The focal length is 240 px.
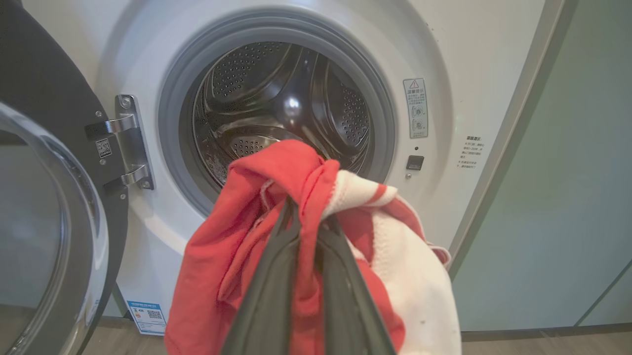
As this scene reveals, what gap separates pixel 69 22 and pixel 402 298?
41.2 centimetres

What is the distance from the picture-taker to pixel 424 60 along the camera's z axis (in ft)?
0.95

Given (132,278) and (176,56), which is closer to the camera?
(176,56)

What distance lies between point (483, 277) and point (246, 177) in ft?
1.76

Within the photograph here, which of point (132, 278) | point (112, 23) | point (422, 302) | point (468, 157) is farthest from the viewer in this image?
point (132, 278)

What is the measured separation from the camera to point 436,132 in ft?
1.09

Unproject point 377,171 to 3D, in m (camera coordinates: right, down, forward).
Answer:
(0.093, 0.001, 0.362)

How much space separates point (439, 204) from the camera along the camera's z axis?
0.37 m

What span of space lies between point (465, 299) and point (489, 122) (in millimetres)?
377

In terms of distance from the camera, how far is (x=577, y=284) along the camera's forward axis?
0.49 m

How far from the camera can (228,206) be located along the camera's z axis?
0.11m

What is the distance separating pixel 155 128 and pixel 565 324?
980 mm

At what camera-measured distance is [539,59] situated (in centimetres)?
28.3

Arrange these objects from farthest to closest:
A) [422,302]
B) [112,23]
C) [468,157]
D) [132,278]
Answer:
1. [132,278]
2. [468,157]
3. [112,23]
4. [422,302]

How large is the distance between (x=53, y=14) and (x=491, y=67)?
51.0cm

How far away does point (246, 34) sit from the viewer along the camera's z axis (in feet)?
0.92

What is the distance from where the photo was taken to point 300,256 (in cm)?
7.7

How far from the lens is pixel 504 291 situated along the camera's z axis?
1.578 feet

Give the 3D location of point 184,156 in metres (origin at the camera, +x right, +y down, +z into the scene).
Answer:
(-0.191, -0.021, 0.355)

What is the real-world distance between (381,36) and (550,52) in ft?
0.69

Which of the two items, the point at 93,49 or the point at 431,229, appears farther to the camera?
the point at 431,229

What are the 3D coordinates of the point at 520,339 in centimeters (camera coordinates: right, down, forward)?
(55.4, 45.8, 61.9)
